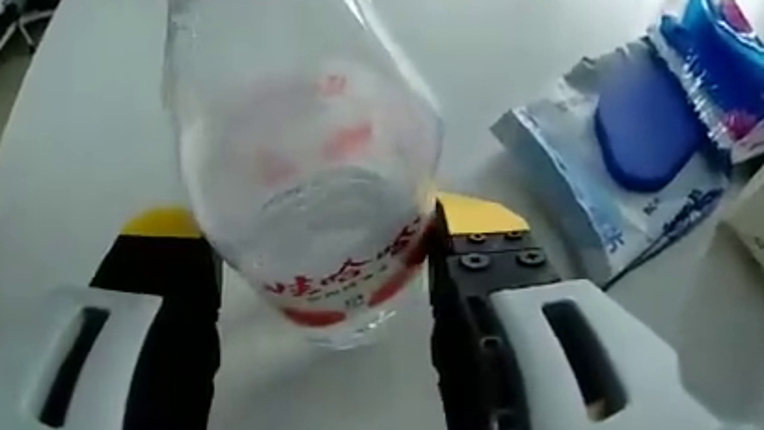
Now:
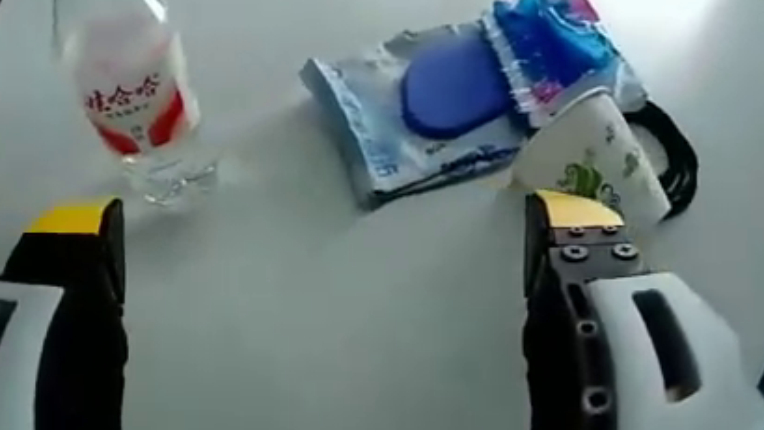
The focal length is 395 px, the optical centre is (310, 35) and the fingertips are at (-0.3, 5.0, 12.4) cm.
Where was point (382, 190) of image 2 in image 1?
[618, 271]
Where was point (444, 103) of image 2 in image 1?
[647, 147]
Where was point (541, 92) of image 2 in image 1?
[735, 123]
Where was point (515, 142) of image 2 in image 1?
[715, 182]
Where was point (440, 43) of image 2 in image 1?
[620, 71]
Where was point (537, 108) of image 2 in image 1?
[737, 143]
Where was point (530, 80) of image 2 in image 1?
[720, 110]
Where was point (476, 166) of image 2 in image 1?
[690, 219]
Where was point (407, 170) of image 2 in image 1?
[632, 239]
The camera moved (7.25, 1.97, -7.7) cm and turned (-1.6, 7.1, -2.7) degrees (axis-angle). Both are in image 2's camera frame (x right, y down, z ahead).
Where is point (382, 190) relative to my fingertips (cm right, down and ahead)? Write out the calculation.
Match in image 1: (618, 271)
Lens distortion: too large to triangulate
Estimated depth ≈ 20.3 cm
Right of the camera ≈ 4.0 cm
Down from the camera ≈ 8.5 cm
Offset = (right, down, depth) - fingertips = (4.0, 8.5, 20.3) - (-0.3, 5.0, 12.4) = (4.3, 3.5, 7.9) cm
Would closing now pinch that exact spot? no
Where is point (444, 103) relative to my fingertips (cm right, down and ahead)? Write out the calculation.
Match in image 1: (647, 147)
Lens distortion: too large to triangulate
Estimated depth ≈ 25.1 cm
Right of the camera ≈ 8.9 cm
Down from the camera ≈ 4.5 cm
Offset = (right, down, depth) - fingertips = (8.9, 4.5, 25.1) - (-0.3, 5.0, 12.4) = (9.2, -0.5, 12.7) cm
Would closing now pinch that exact spot? no
